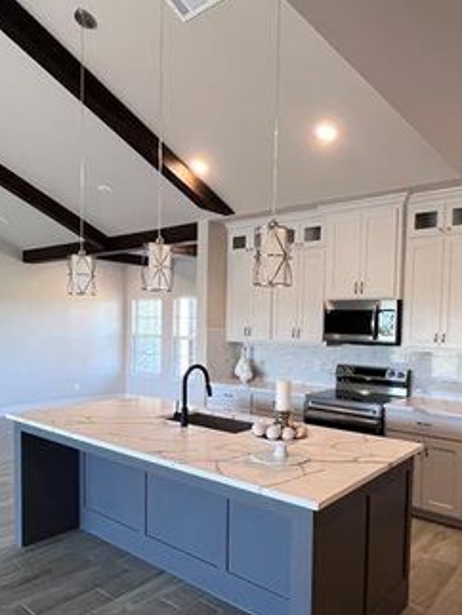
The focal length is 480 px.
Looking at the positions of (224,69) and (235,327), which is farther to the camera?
(235,327)

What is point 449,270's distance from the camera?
157 inches

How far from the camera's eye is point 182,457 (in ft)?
7.25

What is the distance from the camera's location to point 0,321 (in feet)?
25.6

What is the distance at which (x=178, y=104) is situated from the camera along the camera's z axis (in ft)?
13.1

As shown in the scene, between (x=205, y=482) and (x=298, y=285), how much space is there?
317 centimetres

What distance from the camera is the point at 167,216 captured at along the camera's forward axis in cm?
592

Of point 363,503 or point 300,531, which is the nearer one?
point 300,531

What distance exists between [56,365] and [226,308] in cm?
423

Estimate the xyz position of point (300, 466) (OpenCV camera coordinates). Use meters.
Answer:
(0.32, 0.72, 2.06)

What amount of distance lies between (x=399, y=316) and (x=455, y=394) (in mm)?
892

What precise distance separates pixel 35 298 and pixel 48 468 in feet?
17.6

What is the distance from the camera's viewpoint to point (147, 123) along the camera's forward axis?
4.39 metres

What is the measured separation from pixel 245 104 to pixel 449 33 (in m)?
1.94

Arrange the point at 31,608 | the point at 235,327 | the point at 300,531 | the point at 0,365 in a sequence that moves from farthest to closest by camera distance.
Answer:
the point at 0,365
the point at 235,327
the point at 31,608
the point at 300,531

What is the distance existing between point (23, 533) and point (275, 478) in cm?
224

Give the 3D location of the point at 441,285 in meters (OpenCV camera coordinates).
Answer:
(1.83, -0.17, 4.01)

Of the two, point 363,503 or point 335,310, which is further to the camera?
point 335,310

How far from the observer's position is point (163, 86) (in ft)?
12.7

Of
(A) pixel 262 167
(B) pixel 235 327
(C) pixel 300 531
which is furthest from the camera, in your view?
(B) pixel 235 327

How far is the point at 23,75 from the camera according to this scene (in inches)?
167

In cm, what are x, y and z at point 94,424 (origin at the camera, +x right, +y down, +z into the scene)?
(-81, 72, 289)

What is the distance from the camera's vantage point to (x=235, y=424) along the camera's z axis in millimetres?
3043
